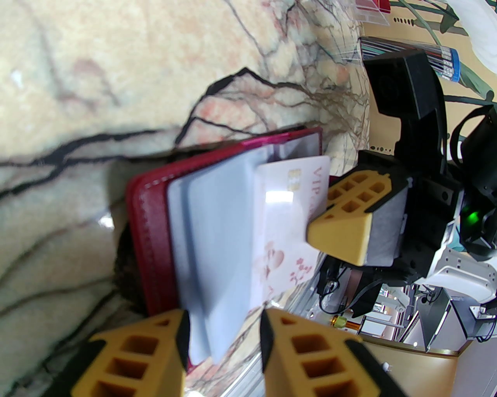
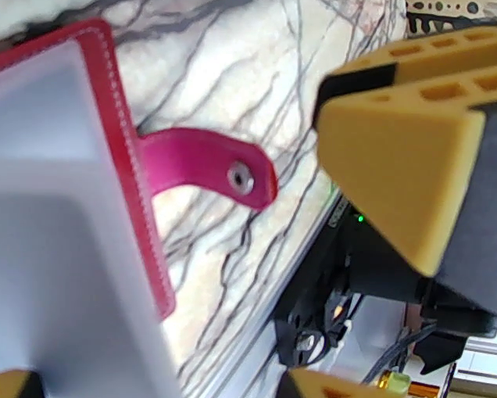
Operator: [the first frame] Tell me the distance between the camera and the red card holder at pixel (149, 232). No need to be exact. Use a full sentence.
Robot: The camera is 0.07 m from the red card holder at pixel (149, 232).
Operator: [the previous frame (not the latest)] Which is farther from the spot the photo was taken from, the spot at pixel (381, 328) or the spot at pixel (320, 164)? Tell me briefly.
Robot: The more distant is the spot at pixel (381, 328).
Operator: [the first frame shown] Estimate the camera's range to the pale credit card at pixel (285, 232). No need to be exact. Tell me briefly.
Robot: Roughly 0.14 m from the viewpoint.
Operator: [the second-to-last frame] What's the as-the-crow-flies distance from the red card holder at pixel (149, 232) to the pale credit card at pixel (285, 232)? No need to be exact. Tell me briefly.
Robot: It's about 0.08 m.
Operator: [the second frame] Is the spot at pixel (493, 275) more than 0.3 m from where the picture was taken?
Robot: No
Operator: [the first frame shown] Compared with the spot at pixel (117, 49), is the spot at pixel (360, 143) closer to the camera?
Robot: No
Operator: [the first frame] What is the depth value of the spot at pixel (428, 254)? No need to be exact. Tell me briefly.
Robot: I'd say 0.13 m.
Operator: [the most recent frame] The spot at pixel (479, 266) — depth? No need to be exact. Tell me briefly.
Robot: About 0.10 m.
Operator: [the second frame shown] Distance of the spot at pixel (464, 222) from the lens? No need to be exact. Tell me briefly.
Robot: The spot at pixel (464, 222) sits about 0.10 m away.
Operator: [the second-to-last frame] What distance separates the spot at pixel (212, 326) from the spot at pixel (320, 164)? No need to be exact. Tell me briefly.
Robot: It comes to 0.10 m.
